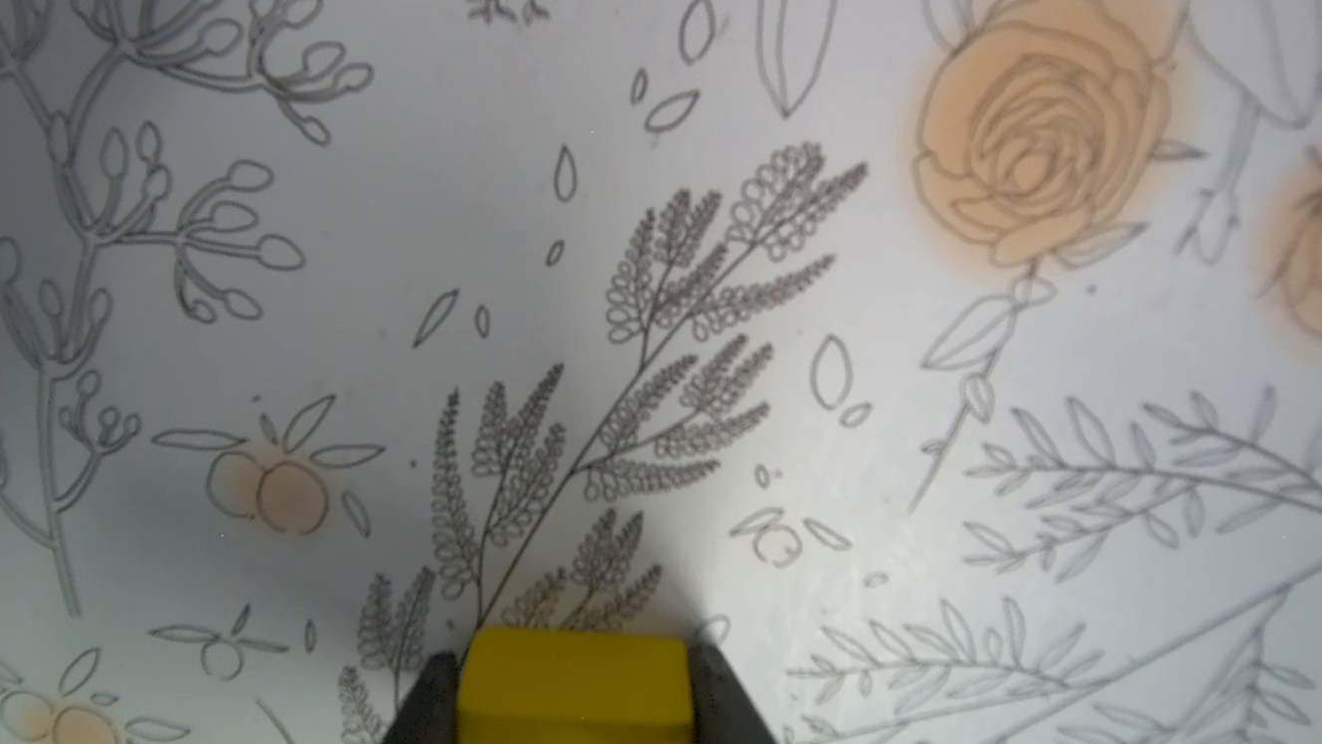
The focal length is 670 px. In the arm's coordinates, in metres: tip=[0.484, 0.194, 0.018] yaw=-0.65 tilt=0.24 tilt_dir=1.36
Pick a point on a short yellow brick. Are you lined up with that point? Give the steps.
Short yellow brick: pixel (572, 704)
Where the gripper would land: (570, 688)
Error right in the image: about 0.002 m
Error up in the image: about 0.008 m, after correcting for the viewing angle (in raw pixels, the point is below the landing spot)
Image right, in the arm's axes = (cos(yaw), sin(yaw)) = (cos(-0.65), sin(-0.65)) = (0.796, -0.605)
Image up, in the arm's axes = (-sin(yaw), cos(yaw)) = (0.605, 0.796)
Move = error right * image right + error up * image up = 0.002 * (0.796, -0.605) + 0.008 * (0.605, 0.796) = (0.006, 0.005) m
New position = tip + move = (0.484, 0.194) + (0.006, 0.005) = (0.490, 0.199) m
Length of the move = sqrt(0.006^2 + 0.005^2) = 0.008 m
Lined up (within 0.02 m)? 0.008 < 0.02, so yes
